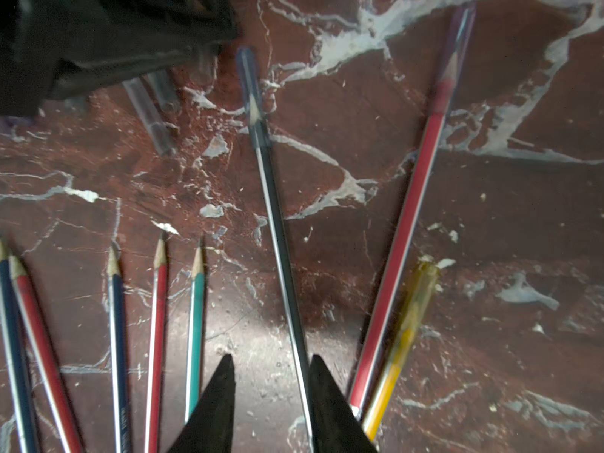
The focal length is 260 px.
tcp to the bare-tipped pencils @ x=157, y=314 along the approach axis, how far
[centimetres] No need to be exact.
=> Looks like 4 centimetres.
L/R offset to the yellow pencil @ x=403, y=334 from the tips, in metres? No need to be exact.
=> From here, 0.06 metres right.
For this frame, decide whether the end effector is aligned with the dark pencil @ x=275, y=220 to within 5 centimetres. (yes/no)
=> Yes.
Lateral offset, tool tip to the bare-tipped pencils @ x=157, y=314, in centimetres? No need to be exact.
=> 6 centimetres left to line up with the bare-tipped pencils @ x=157, y=314.
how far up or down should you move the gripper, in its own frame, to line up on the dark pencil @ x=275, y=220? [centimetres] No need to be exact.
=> For the arm to point straight at the dark pencil @ x=275, y=220, its up/down shift in the gripper frame is 3 centimetres up.
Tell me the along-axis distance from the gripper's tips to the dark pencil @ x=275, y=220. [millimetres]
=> Something like 53 millimetres.
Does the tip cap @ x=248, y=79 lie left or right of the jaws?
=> Looks like left.
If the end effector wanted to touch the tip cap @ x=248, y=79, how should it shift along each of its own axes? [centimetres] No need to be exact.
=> The fingertips will meet the tip cap @ x=248, y=79 after a gripper-frame move of 1 centimetre left, 9 centimetres up and 8 centimetres forward.
